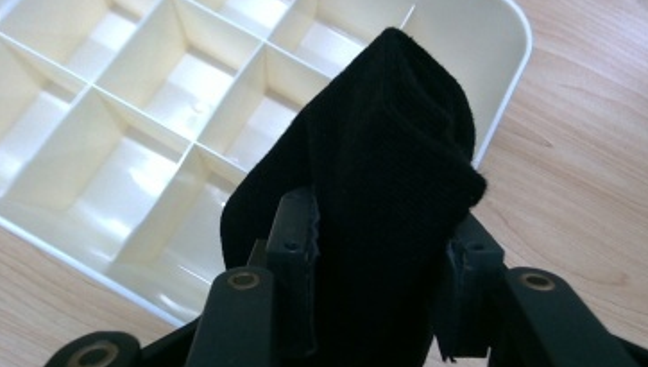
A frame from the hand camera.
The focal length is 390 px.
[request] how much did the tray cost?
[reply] i can't tell what it cost from a photo.
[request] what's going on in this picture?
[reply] a dark two-jawed gripper is at a piece of black fabric over a pale divided tray on a light wood-look surface.
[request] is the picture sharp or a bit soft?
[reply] it's a bit soft and grainy, though the main shapes are still clear.
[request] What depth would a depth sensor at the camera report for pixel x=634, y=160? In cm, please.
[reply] 25.4 cm.
